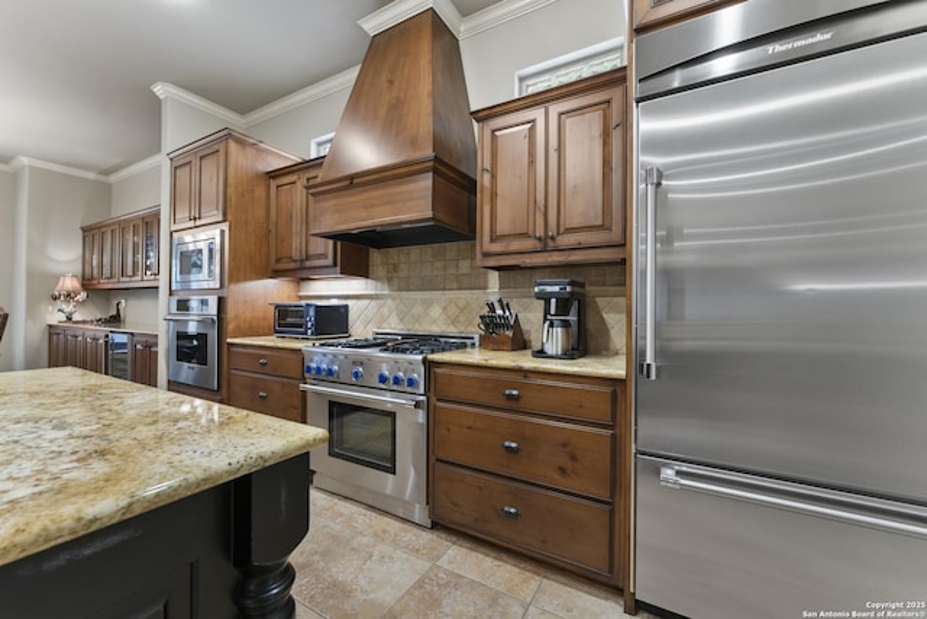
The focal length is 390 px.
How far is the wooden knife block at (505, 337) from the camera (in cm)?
231.2
